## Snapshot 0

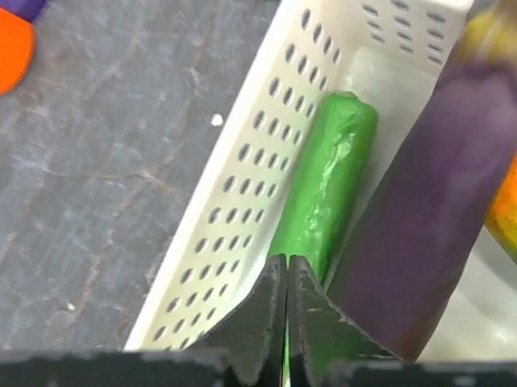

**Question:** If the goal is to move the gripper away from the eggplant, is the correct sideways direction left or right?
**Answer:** left

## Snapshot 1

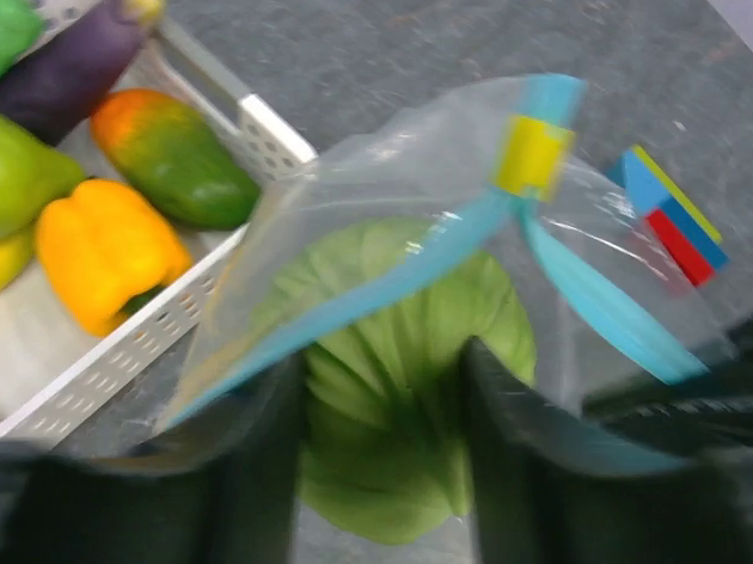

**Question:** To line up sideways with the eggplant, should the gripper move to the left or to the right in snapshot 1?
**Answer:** left

